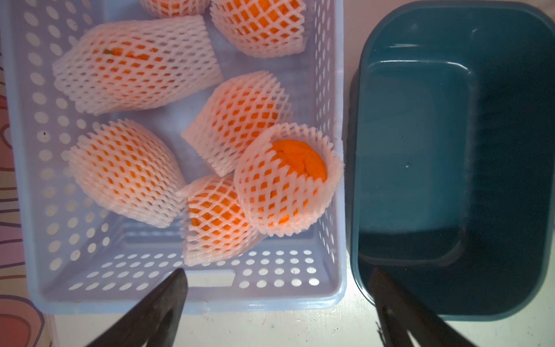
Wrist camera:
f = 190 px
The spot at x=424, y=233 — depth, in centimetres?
22.3 cm
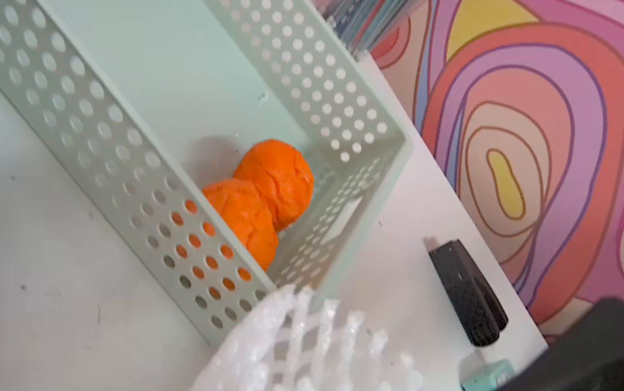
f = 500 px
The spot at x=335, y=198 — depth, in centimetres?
42.5 cm
